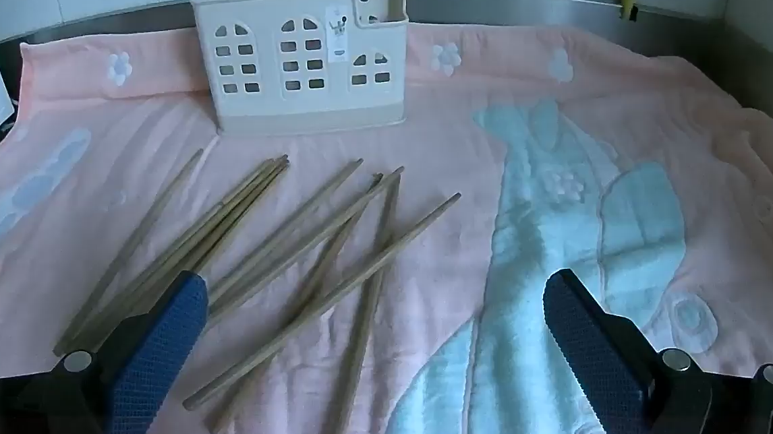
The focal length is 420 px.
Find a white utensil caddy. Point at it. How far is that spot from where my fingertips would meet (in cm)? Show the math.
Where the fingertips would meet: pixel (374, 272), depth ≈ 12.9 cm
White utensil caddy: pixel (296, 56), depth ≈ 36.0 cm
Ahead = object depth − fingertip depth = 36.0 − 12.9 = 23.1 cm
Right of the fingertips ≈ -6.8 cm
Down from the fingertips ≈ -12.7 cm
Straight-line distance = √(ahead² + right² + down²) = √(23.1² + (-6.8)² + (-12.7)²) = 27.2 cm
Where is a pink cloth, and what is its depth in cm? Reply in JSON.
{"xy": [112, 114], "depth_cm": 45.3}
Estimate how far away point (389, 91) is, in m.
0.398
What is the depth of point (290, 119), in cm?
39.7
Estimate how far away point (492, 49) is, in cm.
45.8
